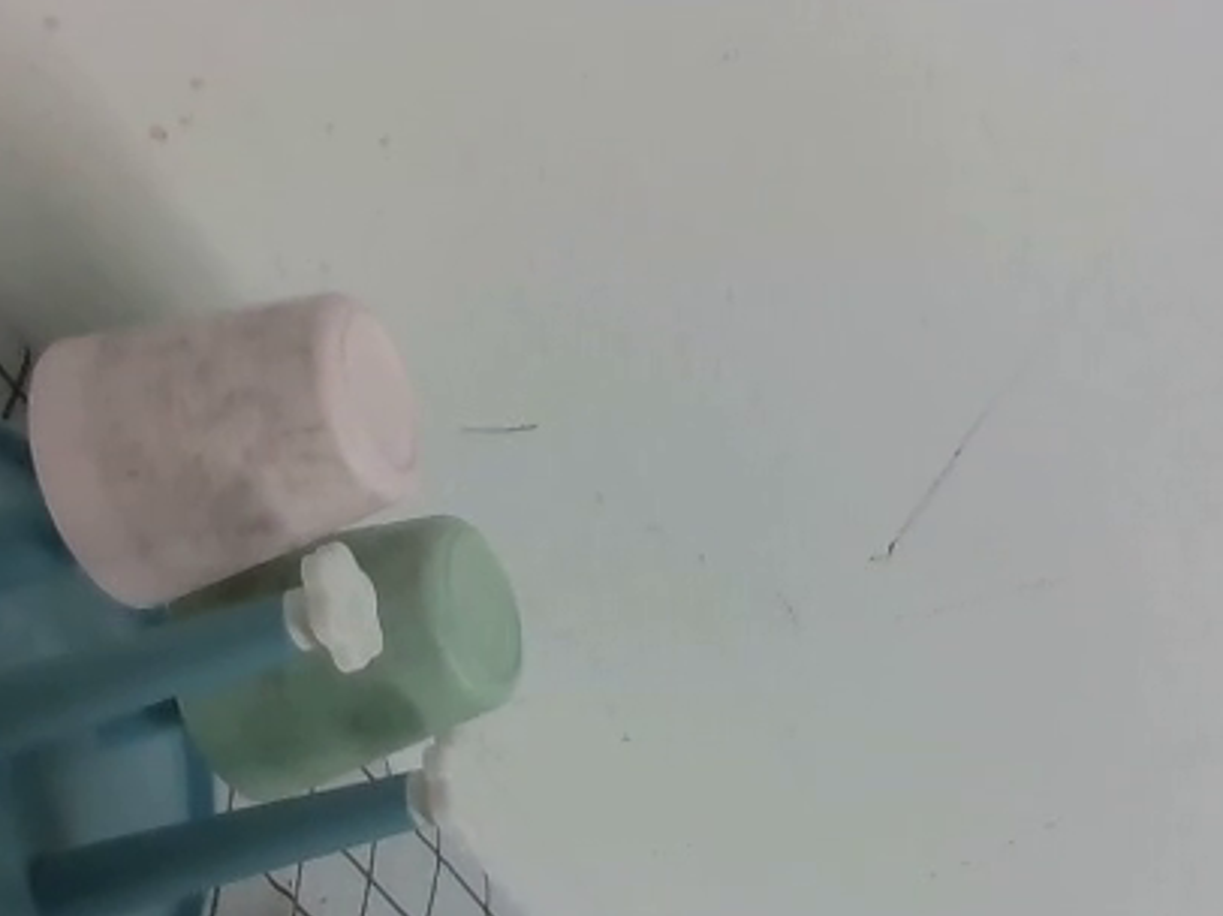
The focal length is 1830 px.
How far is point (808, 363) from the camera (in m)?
0.62
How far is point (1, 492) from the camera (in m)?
0.58
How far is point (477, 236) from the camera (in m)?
0.58
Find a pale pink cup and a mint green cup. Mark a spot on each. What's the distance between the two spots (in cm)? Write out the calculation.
Pale pink cup: at (212, 444), depth ~ 48.1 cm
Mint green cup: at (438, 634), depth ~ 51.5 cm
Gap in the image plane ~ 7.5 cm
Depth gap = 51.5 - 48.1 = 3.4 cm
Straight-line distance = sqrt(gap in the image plane**2 + depth gap**2) = sqrt(7.5**2 + 3.4**2) = 8.2 cm
